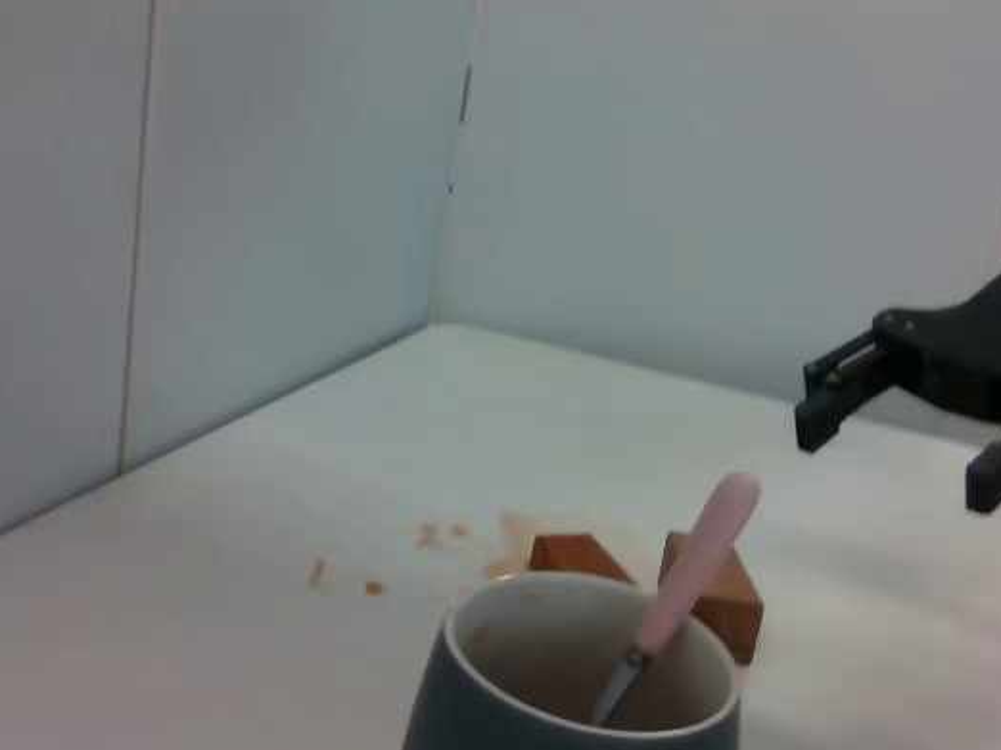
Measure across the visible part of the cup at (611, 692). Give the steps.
Real size ≈ 8.1 cm
Endpoints: (419, 692), (739, 692)
Apparent size = 739 - 419 = 320 px
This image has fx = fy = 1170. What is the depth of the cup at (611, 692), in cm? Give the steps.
Distance from the camera = focal length · real size / apparent size = 1170 · 8.1 / 320 = 29.6 cm
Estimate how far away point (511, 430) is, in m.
0.736
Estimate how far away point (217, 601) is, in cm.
48.2
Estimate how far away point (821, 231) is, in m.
0.867
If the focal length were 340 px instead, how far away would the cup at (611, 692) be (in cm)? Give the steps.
Distance from the camera = focal length · real size / apparent size = 340 · 8.1 / 320 = 8.6 cm
